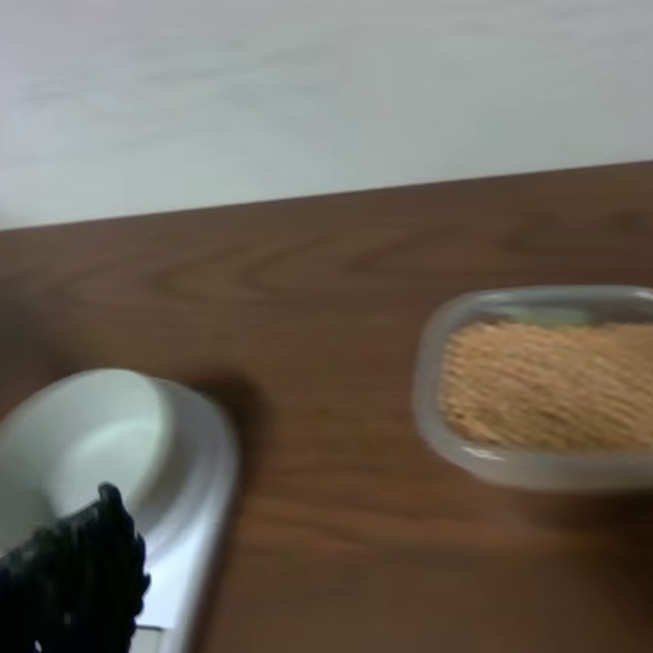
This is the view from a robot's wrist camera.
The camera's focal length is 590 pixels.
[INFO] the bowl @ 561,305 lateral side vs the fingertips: right
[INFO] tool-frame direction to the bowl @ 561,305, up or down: down
